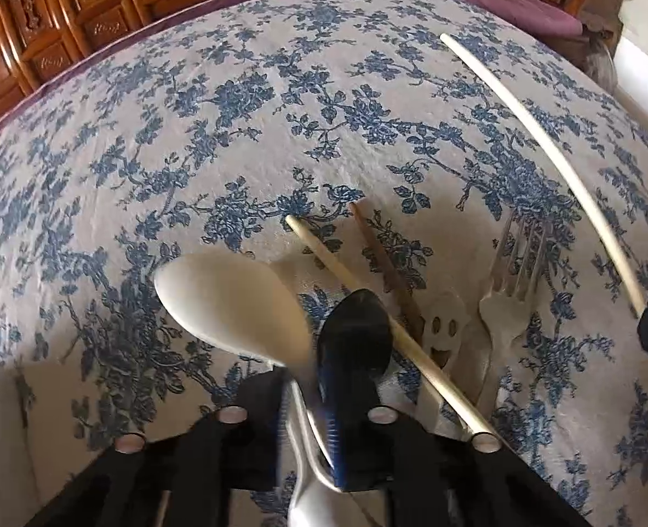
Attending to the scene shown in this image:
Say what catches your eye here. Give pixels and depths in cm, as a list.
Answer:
- smiley-face utensil (441, 330): 13.5 cm
- brown chopstick (384, 270): 15.1 cm
- pale chopstick (417, 355): 12.2 cm
- fork (512, 289): 14.0 cm
- white ceramic spoon (234, 308): 11.3 cm

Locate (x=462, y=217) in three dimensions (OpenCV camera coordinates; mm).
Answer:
(71, -24, 162)

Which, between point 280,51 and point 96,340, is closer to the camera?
point 96,340

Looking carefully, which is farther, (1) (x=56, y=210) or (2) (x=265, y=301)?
(1) (x=56, y=210)

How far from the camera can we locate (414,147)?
0.618ft

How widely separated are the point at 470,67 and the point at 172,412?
324mm

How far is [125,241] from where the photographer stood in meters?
0.173

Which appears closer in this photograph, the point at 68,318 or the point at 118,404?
the point at 118,404

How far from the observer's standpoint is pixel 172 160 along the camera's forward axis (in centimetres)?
20.2

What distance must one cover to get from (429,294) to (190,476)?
0.119 m

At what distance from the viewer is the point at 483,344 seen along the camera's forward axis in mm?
129

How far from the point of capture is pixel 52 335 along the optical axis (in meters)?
0.146

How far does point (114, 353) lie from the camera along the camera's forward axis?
140mm

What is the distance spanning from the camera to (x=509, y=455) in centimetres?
6.0

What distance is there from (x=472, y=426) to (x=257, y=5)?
0.512 metres

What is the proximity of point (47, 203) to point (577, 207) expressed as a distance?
15.00 inches

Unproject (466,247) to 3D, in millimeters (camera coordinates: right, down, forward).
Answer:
(69, -8, 153)

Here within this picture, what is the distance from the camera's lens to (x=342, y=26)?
29.0 centimetres
